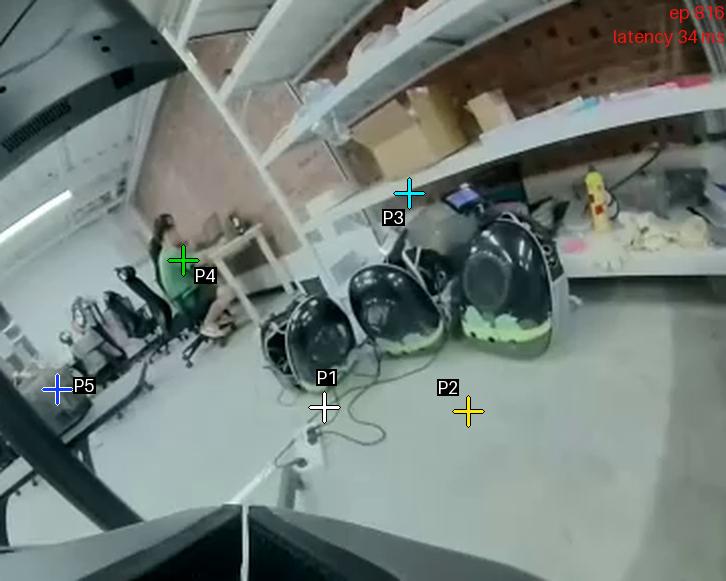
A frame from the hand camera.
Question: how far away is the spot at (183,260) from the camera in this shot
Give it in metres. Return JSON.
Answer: {"result_m": 2.4}

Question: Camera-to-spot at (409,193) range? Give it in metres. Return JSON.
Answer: {"result_m": 2.0}

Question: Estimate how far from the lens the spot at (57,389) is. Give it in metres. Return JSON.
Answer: {"result_m": 0.3}

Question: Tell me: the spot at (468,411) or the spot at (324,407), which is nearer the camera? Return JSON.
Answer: {"result": "spot at (468,411)"}

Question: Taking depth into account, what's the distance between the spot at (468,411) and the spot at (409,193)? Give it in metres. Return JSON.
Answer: {"result_m": 1.5}

